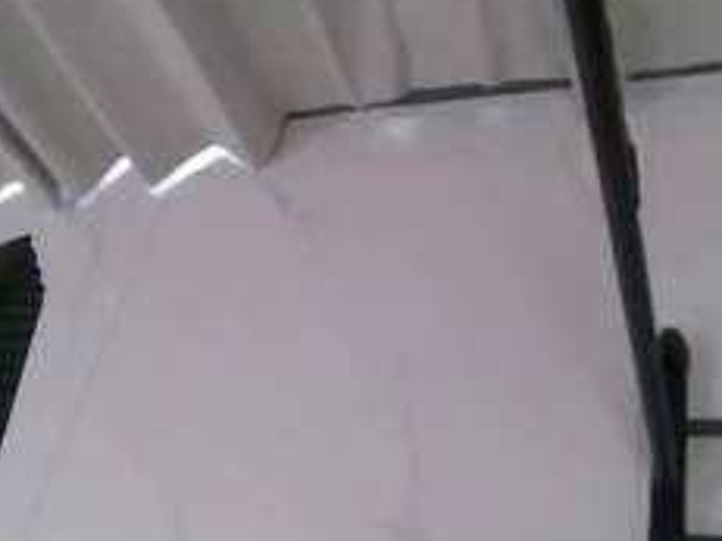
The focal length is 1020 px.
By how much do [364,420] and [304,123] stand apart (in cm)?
58.2

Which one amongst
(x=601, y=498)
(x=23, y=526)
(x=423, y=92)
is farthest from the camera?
(x=423, y=92)

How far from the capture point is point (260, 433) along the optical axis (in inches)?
52.37

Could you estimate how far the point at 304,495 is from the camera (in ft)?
4.110

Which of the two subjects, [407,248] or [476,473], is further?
[407,248]

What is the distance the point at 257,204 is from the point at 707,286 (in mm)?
684

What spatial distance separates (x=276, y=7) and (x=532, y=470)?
2.567 feet

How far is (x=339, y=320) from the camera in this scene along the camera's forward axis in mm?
1407

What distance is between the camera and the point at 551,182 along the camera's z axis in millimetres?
1451

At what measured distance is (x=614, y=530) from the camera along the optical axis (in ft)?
3.659

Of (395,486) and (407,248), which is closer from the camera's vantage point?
(395,486)

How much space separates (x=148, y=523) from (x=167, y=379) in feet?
0.713

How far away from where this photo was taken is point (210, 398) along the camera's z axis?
1387 mm

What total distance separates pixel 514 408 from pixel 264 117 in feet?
2.183

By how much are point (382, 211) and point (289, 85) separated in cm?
29.2

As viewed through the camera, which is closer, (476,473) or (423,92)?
(476,473)

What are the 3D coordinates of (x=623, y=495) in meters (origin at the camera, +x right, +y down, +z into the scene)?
(0.293, 0.252, 1.136)

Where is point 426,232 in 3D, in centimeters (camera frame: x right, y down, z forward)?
(9.3, -5.3, 145.8)

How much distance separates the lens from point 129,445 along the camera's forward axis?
1.375 meters

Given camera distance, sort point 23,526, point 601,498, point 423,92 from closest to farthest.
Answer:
point 601,498 < point 23,526 < point 423,92

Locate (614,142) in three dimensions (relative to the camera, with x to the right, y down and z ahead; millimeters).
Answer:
(172, -87, 700)

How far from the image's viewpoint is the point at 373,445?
1269mm

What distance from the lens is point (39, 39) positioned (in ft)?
4.916
